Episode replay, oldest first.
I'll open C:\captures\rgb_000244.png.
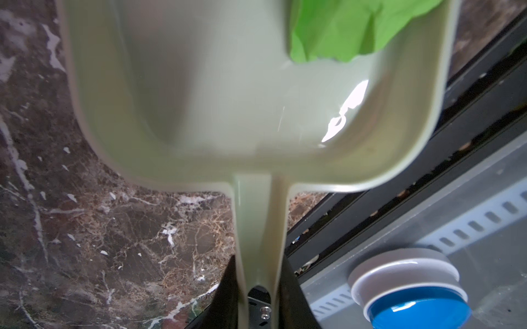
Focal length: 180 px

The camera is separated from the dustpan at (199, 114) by 0.086 m.
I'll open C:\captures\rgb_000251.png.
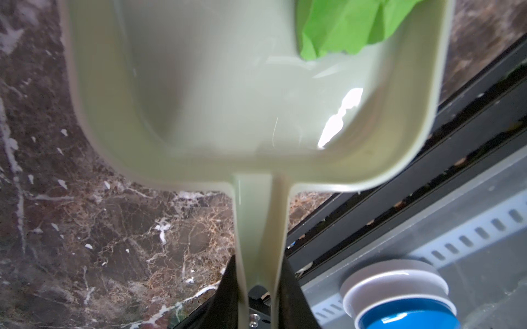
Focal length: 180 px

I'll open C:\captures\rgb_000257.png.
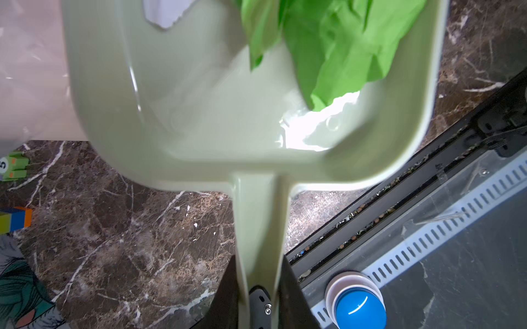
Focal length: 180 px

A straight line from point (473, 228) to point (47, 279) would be 0.759 m long.
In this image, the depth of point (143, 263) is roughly 0.342 m.
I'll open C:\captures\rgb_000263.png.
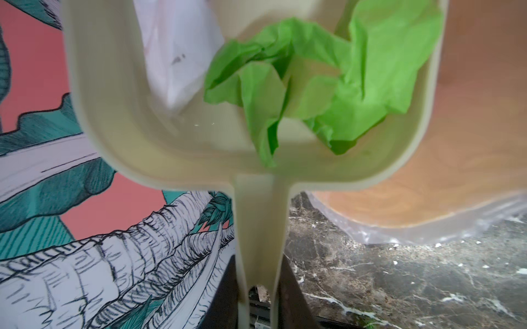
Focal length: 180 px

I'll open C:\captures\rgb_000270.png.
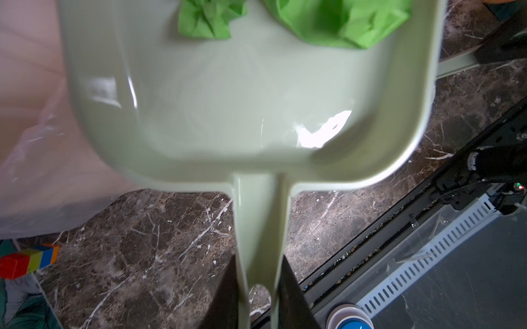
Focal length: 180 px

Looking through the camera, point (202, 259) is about 0.380 m away.
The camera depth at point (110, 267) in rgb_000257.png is 0.348 m.
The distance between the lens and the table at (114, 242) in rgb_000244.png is 0.176 m.
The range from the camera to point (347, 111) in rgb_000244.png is 0.086 m.
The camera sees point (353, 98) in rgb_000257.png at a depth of 0.078 m.
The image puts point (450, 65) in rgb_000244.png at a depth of 0.092 m.
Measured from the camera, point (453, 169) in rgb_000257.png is 0.289 m away.
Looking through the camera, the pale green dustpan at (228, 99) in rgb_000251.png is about 0.085 m away.
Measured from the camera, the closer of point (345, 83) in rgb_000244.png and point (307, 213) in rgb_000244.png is point (345, 83) in rgb_000244.png.
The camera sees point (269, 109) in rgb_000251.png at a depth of 0.086 m.
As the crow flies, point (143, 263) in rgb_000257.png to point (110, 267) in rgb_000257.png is 0.067 m.
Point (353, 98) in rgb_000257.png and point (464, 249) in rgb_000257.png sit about 0.382 m from each other.
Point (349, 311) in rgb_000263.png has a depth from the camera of 0.380 m.
